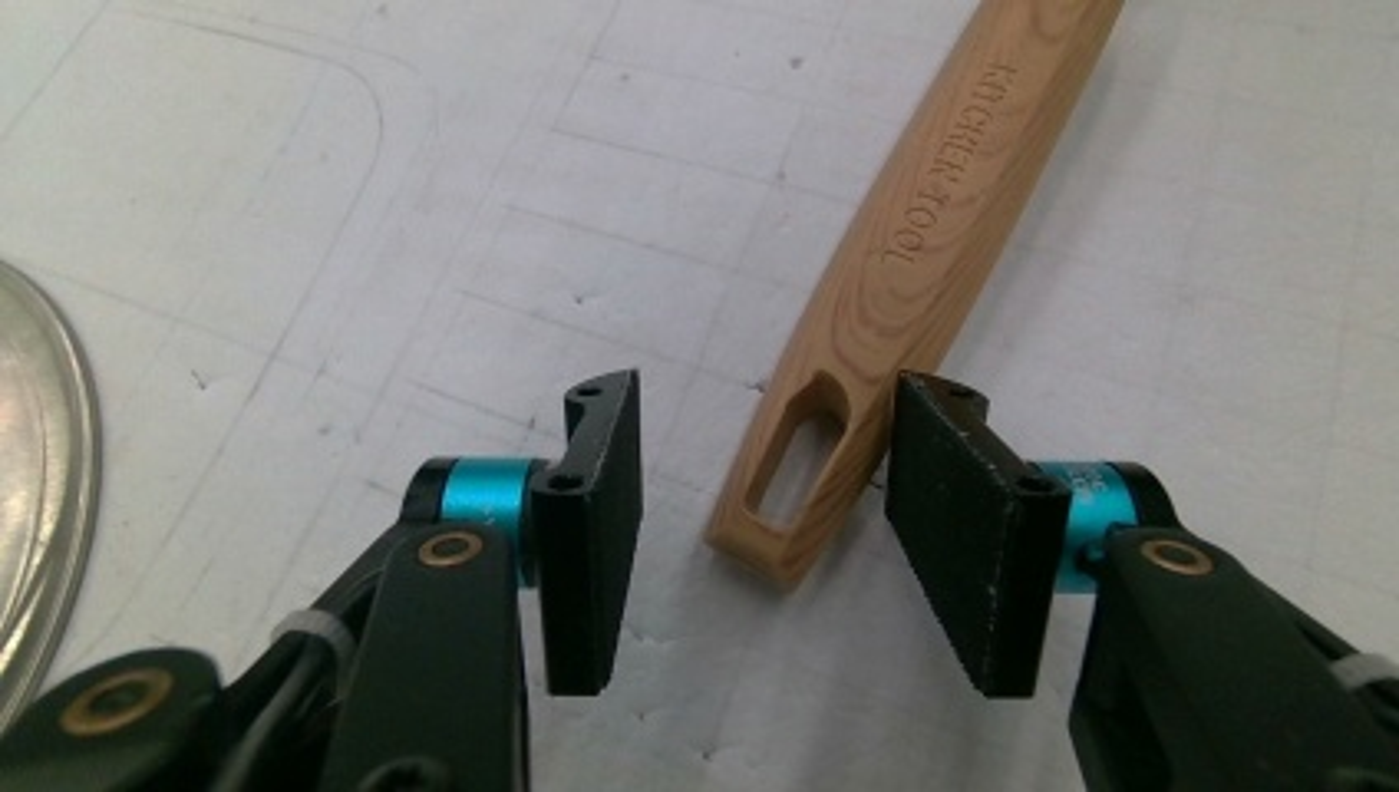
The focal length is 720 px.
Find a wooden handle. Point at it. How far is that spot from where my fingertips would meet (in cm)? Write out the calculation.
Where the fingertips would meet: at (761, 443), depth ≈ 11.4 cm
Wooden handle: at (912, 265), depth ≈ 10.8 cm
Forward = object depth − fingertip depth = 10.8 − 11.4 = -0.6 cm
Right of the fingertips ≈ 2.2 cm
Down from the fingertips ≈ -2.7 cm
Total distance = √(forward² + right² + down²) = √((-0.6)² + 2.2² + (-2.7)²) = 3.5 cm
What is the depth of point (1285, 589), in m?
0.102
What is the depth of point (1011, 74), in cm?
11.3
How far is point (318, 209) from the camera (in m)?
0.151
